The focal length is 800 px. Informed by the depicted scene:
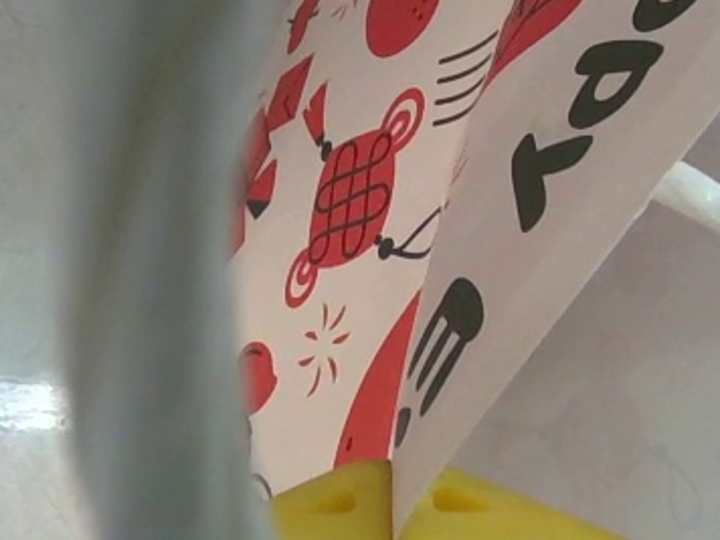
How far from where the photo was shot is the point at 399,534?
0.240 feet

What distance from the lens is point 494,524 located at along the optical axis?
75 mm

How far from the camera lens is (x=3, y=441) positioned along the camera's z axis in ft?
1.002

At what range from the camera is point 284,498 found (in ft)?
0.268

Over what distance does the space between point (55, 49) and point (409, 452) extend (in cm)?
24.3

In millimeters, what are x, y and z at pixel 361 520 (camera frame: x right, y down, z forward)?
(0, 23, 76)

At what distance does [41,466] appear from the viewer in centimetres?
31.3

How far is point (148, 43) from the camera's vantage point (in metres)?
0.276

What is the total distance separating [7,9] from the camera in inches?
10.55

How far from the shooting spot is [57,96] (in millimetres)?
281

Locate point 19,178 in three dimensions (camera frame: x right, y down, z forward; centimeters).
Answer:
(-12.1, -3.3, 28.4)

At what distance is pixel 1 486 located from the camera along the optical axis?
30.9 cm

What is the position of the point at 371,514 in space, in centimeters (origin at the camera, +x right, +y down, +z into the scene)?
(0.1, 2.3, 7.8)
